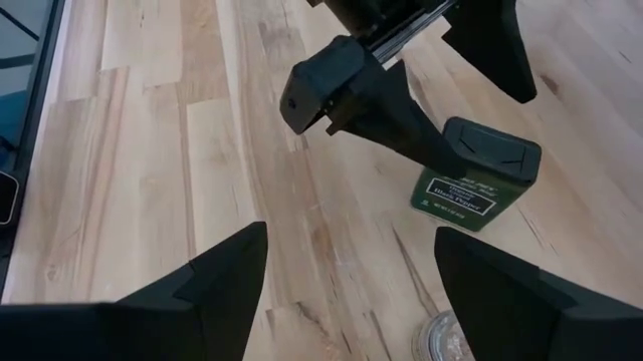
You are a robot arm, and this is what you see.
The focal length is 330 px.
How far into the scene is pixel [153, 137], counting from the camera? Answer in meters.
0.304 m
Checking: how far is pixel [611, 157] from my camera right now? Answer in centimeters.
28.3 cm
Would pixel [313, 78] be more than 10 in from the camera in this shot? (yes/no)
No
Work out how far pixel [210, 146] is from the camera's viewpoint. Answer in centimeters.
29.8 cm
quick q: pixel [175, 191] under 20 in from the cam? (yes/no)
Yes
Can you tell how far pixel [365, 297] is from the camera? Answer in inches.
9.1 in
